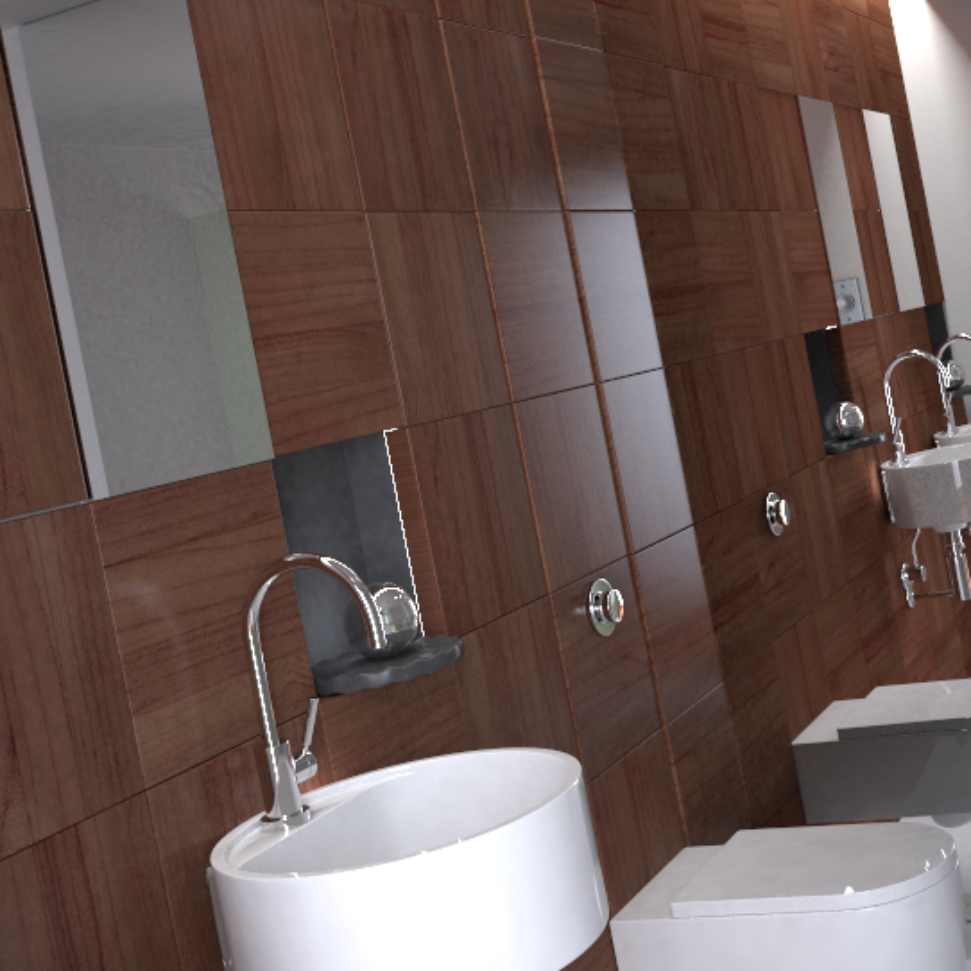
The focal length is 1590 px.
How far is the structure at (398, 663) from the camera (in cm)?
215.1
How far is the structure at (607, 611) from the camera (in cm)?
273.6
